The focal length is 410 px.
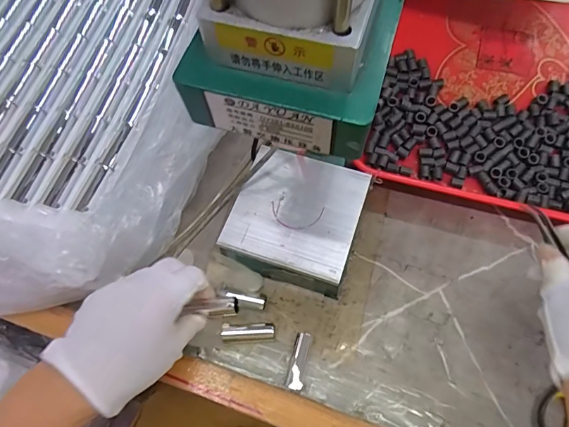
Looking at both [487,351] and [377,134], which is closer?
[487,351]

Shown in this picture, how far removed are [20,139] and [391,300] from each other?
381 millimetres

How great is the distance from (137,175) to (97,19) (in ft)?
0.70

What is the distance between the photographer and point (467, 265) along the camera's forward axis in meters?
0.42

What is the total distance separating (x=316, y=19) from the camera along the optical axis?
170 mm

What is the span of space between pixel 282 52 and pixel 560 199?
1.267ft

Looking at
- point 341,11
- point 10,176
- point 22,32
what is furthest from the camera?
point 22,32

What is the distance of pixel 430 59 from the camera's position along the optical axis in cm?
48.7

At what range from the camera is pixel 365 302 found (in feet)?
1.33

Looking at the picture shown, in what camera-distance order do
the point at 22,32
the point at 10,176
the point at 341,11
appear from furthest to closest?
the point at 22,32 → the point at 10,176 → the point at 341,11

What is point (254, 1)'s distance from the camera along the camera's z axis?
170mm

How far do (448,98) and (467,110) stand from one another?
29 mm

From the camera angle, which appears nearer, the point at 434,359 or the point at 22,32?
the point at 434,359

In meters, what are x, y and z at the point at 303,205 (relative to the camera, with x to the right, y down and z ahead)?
(0.019, -0.008, 0.402)

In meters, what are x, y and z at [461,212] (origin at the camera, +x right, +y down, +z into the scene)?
(0.196, -0.001, 0.446)

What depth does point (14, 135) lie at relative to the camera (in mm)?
377

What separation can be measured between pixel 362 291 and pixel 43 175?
31.5 cm

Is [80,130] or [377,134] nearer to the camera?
[80,130]

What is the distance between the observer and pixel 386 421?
1.177 ft

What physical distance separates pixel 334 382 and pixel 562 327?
193 mm

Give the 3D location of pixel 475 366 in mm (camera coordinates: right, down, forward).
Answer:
(179, 143, 377)

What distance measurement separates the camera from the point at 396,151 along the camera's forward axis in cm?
46.2

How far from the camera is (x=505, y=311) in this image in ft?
1.31
